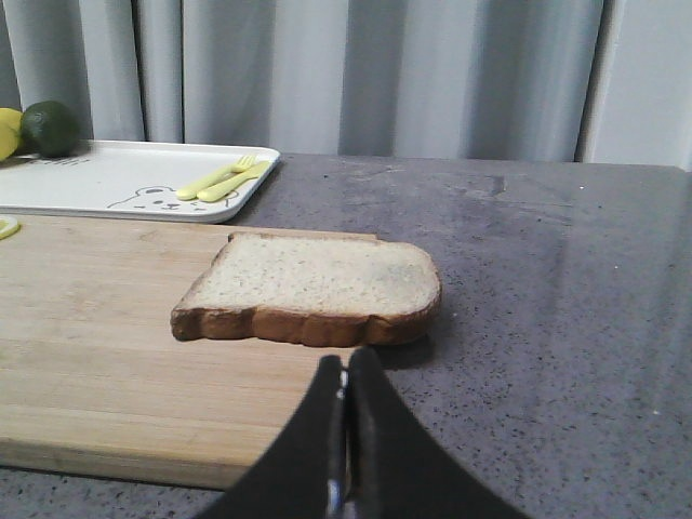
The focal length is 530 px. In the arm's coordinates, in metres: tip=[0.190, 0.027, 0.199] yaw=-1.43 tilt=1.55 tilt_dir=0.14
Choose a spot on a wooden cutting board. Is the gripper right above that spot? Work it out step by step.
Wooden cutting board: pixel (106, 397)
Spot straight below the gripper: below the image
Offset right in the image ≈ -0.108 m
Offset up in the image ≈ 0.094 m
Image right, in the arm's axes = (cos(yaw), sin(yaw)) = (cos(-1.43), sin(-1.43)) = (0.140, -0.990)
Image up, in the arm's axes = (-sin(yaw), cos(yaw)) = (0.990, 0.140)
Move = offset right * image right + offset up * image up = -0.108 * (0.140, -0.990) + 0.094 * (0.990, 0.140) = (0.078, 0.120) m
New position = tip + move = (0.190, 0.027) + (0.078, 0.120) = (0.268, 0.147) m
Distance to move = sqrt(0.078^2 + 0.120^2) = 0.143 m
Lined up (within 0.02 m)? 0.143 >= 0.02, so no
